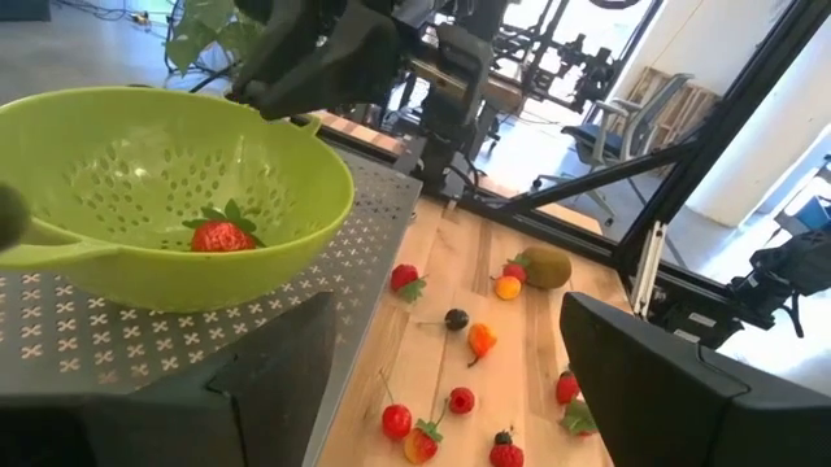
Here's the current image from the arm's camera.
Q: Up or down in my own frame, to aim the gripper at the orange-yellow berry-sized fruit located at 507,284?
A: To aim directly at the orange-yellow berry-sized fruit located at 507,284, the end effector must shift, in its own frame, down.
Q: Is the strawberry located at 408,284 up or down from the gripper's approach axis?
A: To aim directly at the strawberry located at 408,284, the end effector must shift, in its own frame, down.
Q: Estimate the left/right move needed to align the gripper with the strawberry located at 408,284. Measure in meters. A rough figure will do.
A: I'd say 0.02 m left.
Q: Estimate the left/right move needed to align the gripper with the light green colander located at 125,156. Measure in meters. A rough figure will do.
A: I'd say 0.17 m left.
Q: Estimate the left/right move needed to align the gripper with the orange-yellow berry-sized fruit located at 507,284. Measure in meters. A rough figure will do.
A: I'd say 0.10 m right.
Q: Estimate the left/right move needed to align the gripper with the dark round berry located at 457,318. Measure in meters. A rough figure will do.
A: I'd say 0.03 m right.
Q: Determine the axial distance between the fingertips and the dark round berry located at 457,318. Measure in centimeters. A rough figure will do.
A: The dark round berry located at 457,318 is 30 cm ahead.
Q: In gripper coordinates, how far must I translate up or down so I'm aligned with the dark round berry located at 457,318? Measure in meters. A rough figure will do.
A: The up/down move of the end effector in its own frame that lines it up with the dark round berry located at 457,318 is 0.18 m down.
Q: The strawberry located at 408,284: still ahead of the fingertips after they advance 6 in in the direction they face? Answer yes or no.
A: yes
